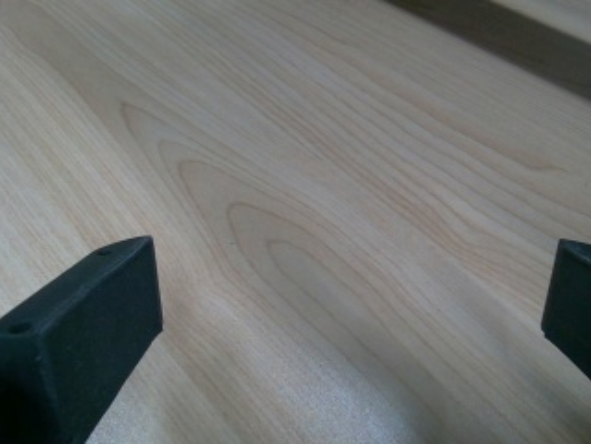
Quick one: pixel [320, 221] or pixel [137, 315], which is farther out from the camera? pixel [320, 221]
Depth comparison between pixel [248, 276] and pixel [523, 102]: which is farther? pixel [523, 102]
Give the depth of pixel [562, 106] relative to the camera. 27.6 cm
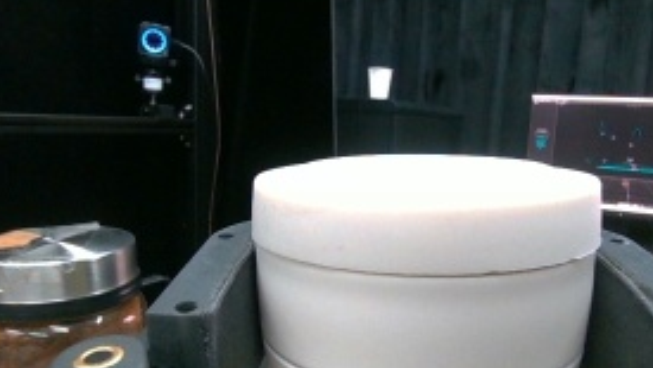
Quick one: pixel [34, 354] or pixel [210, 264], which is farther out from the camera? pixel [34, 354]
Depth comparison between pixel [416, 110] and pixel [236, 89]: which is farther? pixel [416, 110]
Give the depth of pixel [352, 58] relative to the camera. 249.8 cm
